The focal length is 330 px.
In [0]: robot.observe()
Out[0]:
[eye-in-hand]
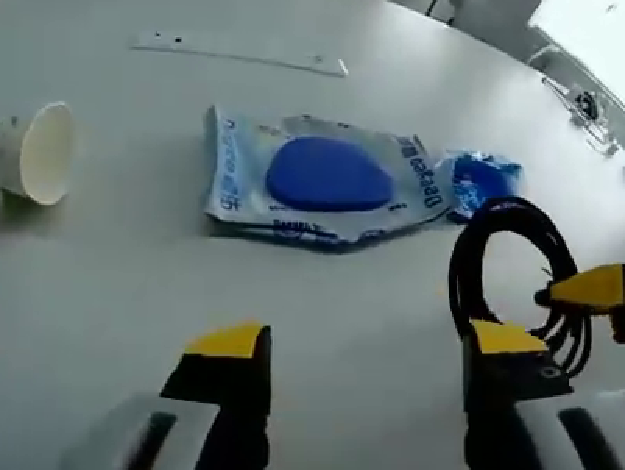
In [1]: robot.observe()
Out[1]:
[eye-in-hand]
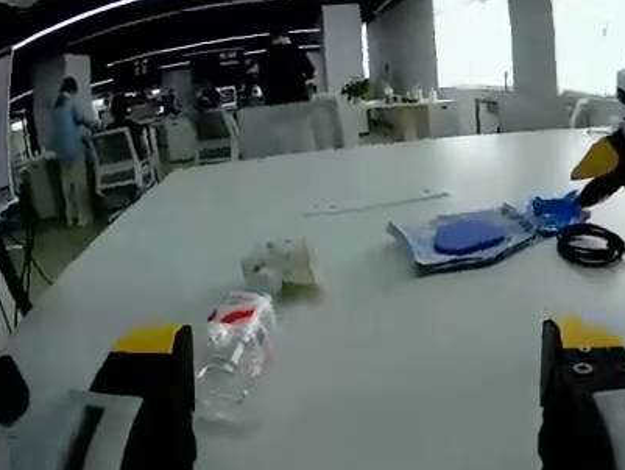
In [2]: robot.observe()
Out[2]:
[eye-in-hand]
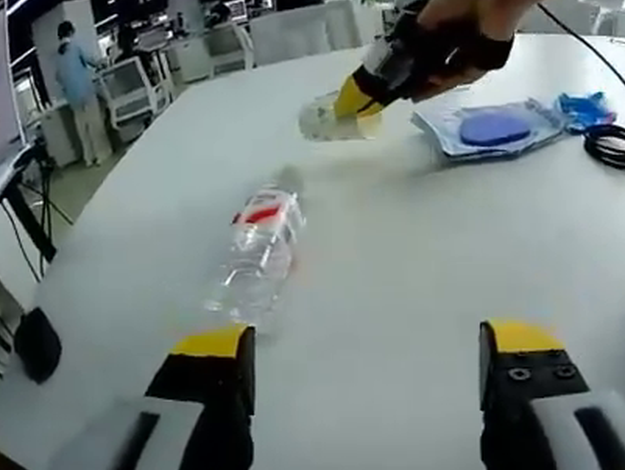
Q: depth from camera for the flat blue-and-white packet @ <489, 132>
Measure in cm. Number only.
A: 36.8
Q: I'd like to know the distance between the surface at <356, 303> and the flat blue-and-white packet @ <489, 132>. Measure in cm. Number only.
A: 29.6
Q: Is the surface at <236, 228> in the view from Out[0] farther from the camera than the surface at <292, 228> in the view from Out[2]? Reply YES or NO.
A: NO
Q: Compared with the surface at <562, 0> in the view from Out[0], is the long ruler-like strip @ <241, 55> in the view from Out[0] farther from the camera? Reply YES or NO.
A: NO
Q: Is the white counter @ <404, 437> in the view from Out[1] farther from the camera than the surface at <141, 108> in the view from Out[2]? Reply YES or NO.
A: NO
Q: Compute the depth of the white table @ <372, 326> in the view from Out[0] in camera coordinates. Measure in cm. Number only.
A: 21.6
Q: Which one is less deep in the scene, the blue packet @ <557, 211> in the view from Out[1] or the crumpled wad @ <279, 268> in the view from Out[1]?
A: crumpled wad
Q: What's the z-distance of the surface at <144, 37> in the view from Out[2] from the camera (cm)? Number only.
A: 265.4
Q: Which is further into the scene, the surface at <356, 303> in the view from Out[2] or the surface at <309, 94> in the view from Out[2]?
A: surface at <309, 94> in the view from Out[2]
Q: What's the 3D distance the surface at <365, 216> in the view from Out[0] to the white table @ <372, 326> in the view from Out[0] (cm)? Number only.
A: 9.1
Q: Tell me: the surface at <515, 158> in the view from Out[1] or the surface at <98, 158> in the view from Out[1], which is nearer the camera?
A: surface at <515, 158> in the view from Out[1]
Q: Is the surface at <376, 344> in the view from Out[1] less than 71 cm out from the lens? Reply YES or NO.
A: YES
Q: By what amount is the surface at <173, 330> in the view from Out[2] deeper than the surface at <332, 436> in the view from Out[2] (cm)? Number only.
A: 8.8
